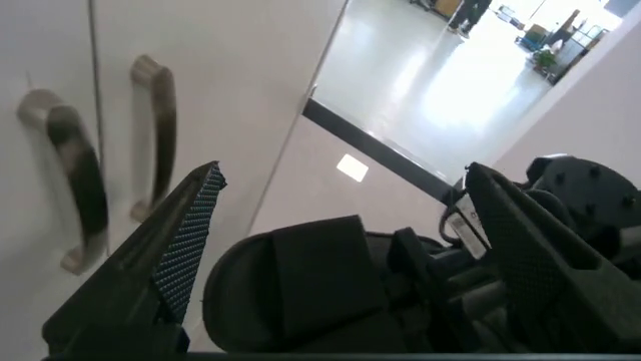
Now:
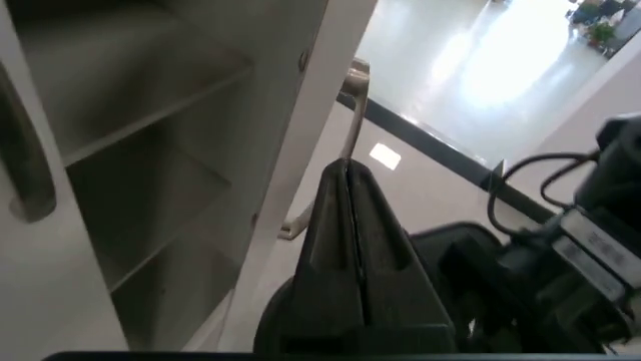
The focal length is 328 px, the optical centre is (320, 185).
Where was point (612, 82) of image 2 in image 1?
[552, 109]
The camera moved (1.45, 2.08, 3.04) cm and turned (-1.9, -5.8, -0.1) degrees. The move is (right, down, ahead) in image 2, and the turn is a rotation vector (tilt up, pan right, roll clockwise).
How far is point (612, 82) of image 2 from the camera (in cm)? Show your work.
Match in image 1: (552, 109)
Lens distortion: small
Without the rotation = (552, 109) rotated by (1.9, 5.8, 0.1) degrees = (608, 91)
Disparity in y = 91 - 82 = 9 px, too small to triangulate
Depth by eye ~ 111.2 cm
